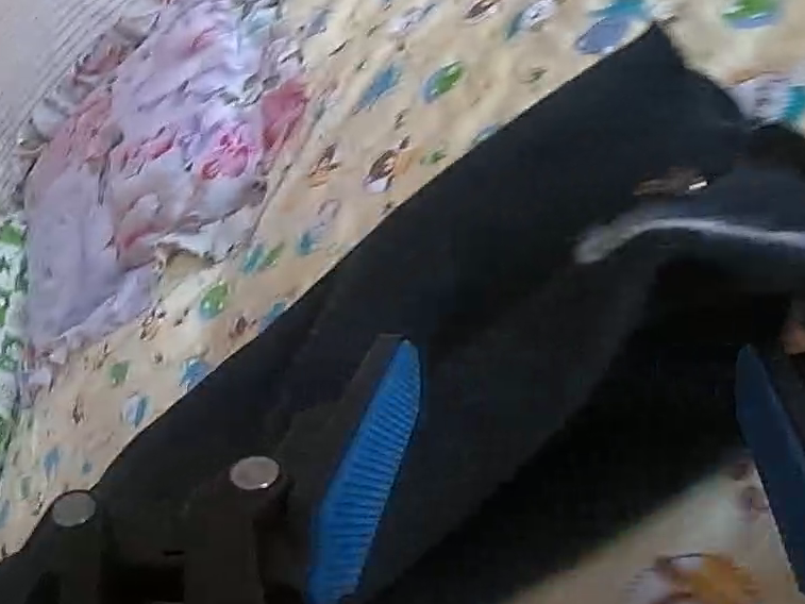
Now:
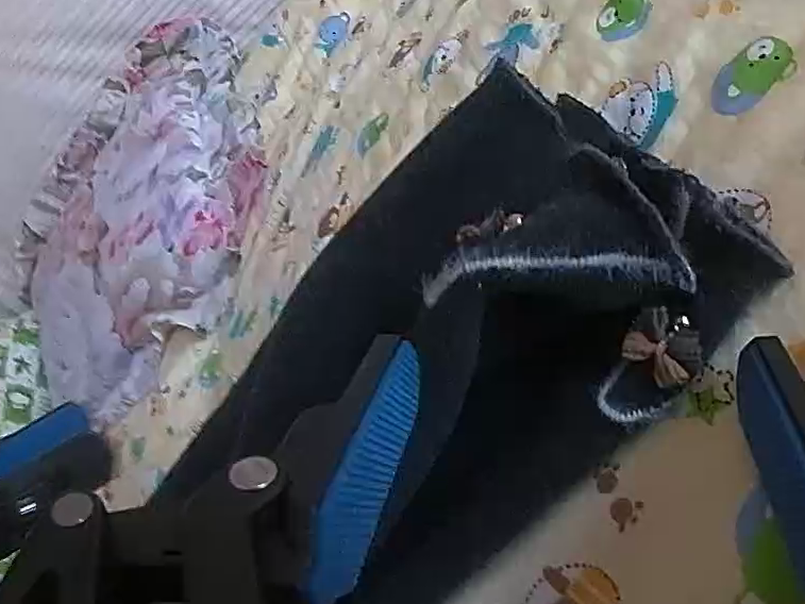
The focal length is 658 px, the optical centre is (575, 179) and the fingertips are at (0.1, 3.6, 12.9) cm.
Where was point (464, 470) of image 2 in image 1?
[572, 444]
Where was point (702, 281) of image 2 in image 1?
out of view
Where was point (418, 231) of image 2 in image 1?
[552, 183]
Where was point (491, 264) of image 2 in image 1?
[680, 224]
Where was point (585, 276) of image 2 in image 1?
[771, 253]
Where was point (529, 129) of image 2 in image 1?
[687, 97]
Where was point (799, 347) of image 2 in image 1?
out of view
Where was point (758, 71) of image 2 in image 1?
out of view
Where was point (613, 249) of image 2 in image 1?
[804, 229]
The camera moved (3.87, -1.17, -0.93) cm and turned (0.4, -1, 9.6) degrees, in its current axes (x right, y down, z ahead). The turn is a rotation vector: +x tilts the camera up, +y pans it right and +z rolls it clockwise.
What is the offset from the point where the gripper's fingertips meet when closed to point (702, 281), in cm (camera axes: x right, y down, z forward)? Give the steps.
Same point in image 1: out of view, so can't triangulate
Depth by eye ≈ 13.1 cm
Right of the camera = (x - centre x) × depth / focal length = (702 - 575) × 13.1 / 658 = 2.5 cm
Down from the camera = (y - centre y) × depth / focal length = (281 - 179) × 13.1 / 658 = 2.0 cm
From the fingertips = (right, down, depth) - fingertips = (2.5, 2.0, 13.1) - (0.1, 3.6, 12.9) = (2.4, -1.6, 0.2) cm
Between the fingers? maybe
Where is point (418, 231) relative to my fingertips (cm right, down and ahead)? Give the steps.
Same point in image 1: (552, 183)
Lens distortion: small
With the camera's turn undone = (552, 183) rotated by (-0.4, 1, -9.6) degrees = (565, 190)
Parallax in x = 565 - 418 = 147 px
Pixels from centre = 565 - 575 = -10 px
Depth = (focal length × move right - pixels from centre × move ahead) / parallax = (658 × 3.87 - (-10) × (-0.93)) / 147 = (2546.46 - 9.3) / 147 = 2537.16 / 147 = 17.3 cm
Right of the camera = (x - centre x) × depth / focal length = (418 - 575) × 17.3 / 658 = -4.1 cm
Down from the camera = (y - centre y) × depth / focal length = (231 - 179) × 17.3 / 658 = 1.4 cm
From the fingertips = (right, down, depth) - fingertips = (-4.1, 1.4, 17.3) - (0.1, 3.6, 12.9) = (-4.2, -2.2, 4.4) cm
Between the fingers? no
